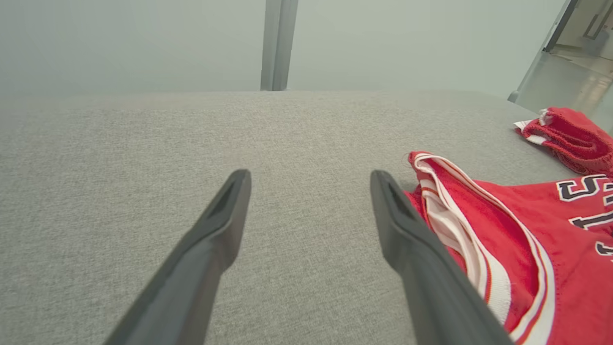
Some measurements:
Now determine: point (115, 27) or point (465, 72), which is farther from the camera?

point (465, 72)

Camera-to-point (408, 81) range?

916 mm

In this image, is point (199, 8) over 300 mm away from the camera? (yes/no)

yes

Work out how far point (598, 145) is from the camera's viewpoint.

369 mm

